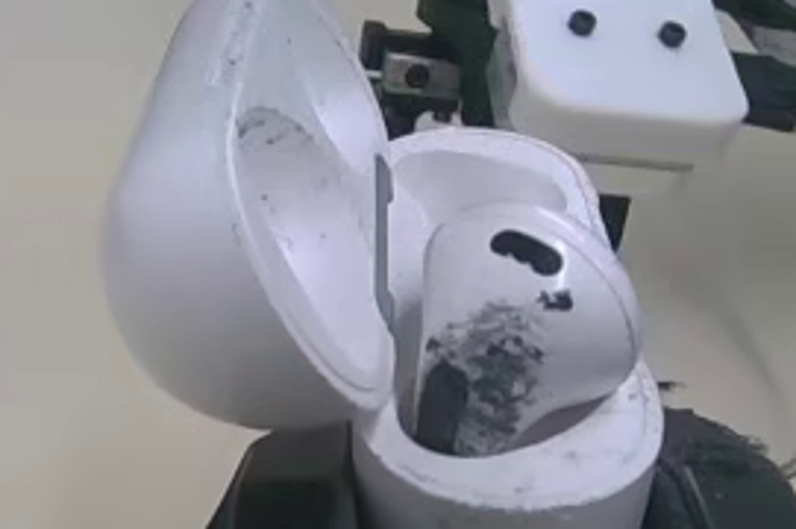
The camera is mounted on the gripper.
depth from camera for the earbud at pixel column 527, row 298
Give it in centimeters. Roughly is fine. approximately 7 cm
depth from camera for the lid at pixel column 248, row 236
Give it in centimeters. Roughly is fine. approximately 7 cm
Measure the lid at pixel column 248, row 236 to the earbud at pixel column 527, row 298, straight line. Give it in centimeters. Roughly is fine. approximately 2 cm
